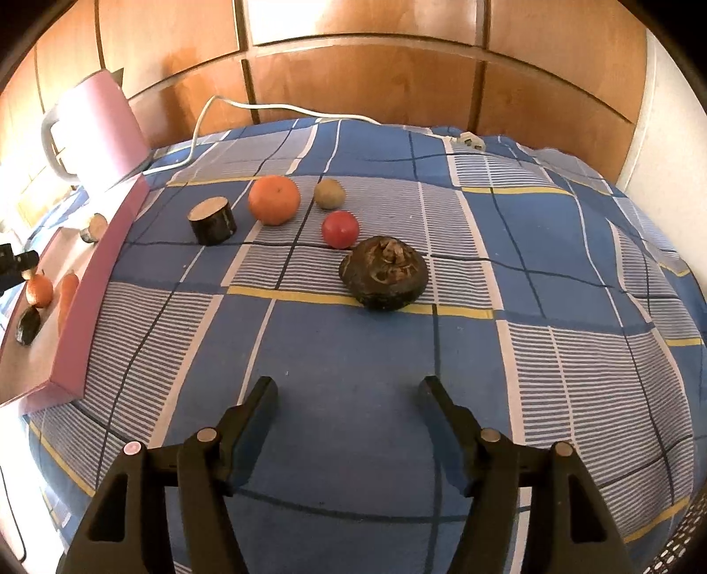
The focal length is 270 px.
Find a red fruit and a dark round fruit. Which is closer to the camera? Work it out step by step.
Red fruit: pixel (340, 228), depth ≈ 16.8 cm
Dark round fruit: pixel (384, 272), depth ≈ 13.5 cm
Comparison: 13.5 < 16.8
Answer: dark round fruit
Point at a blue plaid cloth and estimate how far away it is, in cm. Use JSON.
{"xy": [558, 317], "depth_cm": 14.0}
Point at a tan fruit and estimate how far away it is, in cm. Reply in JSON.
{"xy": [330, 196], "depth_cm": 19.8}
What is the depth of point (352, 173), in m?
0.246
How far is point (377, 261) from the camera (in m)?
0.138
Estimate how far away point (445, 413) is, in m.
0.083
